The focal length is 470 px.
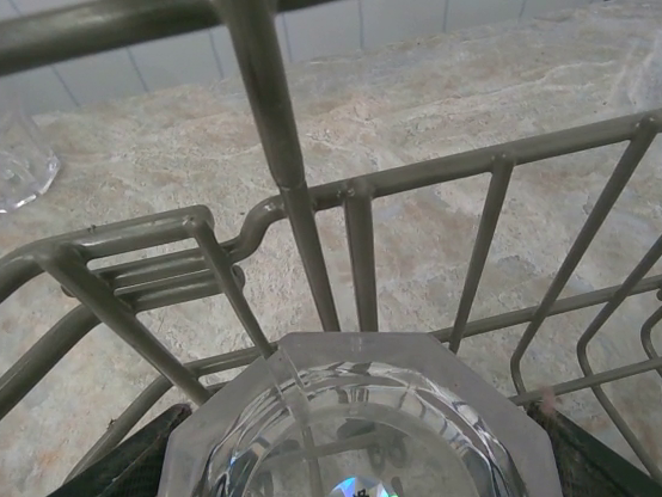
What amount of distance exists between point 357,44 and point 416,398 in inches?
16.79

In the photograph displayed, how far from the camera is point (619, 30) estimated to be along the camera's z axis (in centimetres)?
38.0

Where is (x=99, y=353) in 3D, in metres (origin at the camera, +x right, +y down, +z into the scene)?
(-0.121, 0.055, 0.248)

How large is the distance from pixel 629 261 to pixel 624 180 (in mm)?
188

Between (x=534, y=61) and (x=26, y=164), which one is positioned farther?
(x=534, y=61)

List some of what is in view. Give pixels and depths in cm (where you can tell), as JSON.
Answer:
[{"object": "clear cup", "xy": [323, 413]}, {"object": "dish rack", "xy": [256, 78], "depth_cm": 5.5}]

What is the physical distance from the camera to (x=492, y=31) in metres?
0.393

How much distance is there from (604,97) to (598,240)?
136 mm

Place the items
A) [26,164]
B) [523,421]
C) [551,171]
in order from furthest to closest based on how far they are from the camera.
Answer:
[26,164] → [551,171] → [523,421]

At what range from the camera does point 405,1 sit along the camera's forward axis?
0.430 metres

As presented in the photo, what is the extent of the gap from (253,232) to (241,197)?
0.219 meters

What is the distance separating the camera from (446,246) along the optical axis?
0.268 m

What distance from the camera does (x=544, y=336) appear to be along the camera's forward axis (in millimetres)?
231

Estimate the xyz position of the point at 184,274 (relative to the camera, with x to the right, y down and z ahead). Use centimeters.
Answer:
(-3.0, 0.5, 9.8)

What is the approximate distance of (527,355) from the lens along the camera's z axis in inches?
8.88

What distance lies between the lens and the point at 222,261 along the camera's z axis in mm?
96

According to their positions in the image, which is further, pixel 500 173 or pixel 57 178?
pixel 57 178

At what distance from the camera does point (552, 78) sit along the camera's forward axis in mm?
351
